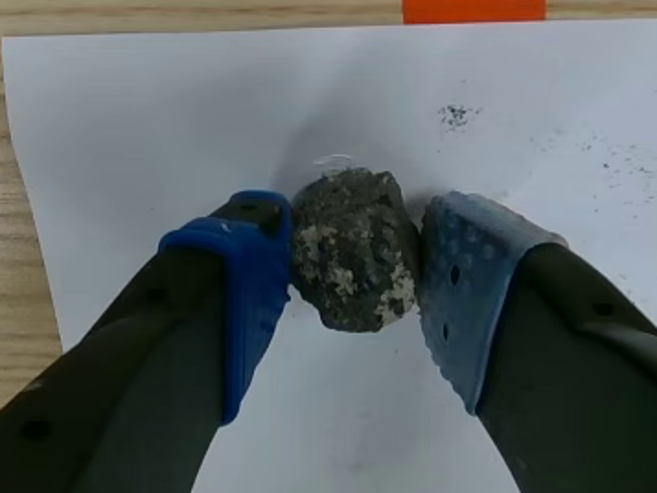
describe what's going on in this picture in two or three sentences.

a gripper with two dark fingers, fitted with blue textured pads, is closed around a rough dark rock-like lump. beneath it is a sheet of white paper with some dark specks on it, lying on a light wood-grain surface. part of an orange-red patch shows at the top edge.

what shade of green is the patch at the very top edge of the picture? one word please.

orange-red

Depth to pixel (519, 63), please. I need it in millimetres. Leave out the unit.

108

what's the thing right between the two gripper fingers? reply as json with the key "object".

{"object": "rough dark grey rock-like lump with pale patches"}

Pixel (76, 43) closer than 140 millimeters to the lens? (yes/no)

Yes.

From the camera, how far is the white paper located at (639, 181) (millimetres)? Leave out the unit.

117

